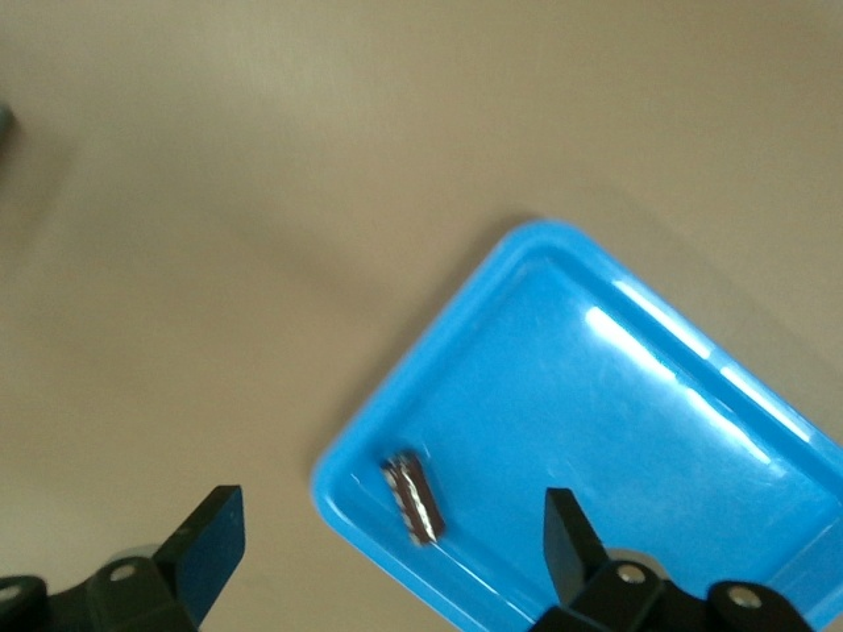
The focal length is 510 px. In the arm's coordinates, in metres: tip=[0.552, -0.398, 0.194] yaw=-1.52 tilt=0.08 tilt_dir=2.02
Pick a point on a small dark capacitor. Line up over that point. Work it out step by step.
Small dark capacitor: at (415, 498)
Spot straight below the gripper: (432, 376)
Offset right in the image ≈ -0.012 m
Offset up in the image ≈ -0.083 m
Image right, in the arm's axes = (cos(yaw), sin(yaw)) = (cos(-1.52), sin(-1.52)) = (0.051, -0.999)
Image up, in the arm's axes = (-sin(yaw), cos(yaw)) = (0.999, 0.051)
Move = offset right * image right + offset up * image up = -0.012 * (0.051, -0.999) + (-0.083) * (0.999, 0.051) = (-0.084, 0.008) m
Goal = tip + move = (0.552, -0.398) + (-0.084, 0.008) = (0.468, -0.390) m
Distance to move = sqrt((-0.084)^2 + 0.008^2) = 0.084 m
Lined up to begin with (within 0.02 m)? 0.084 >= 0.02, so no
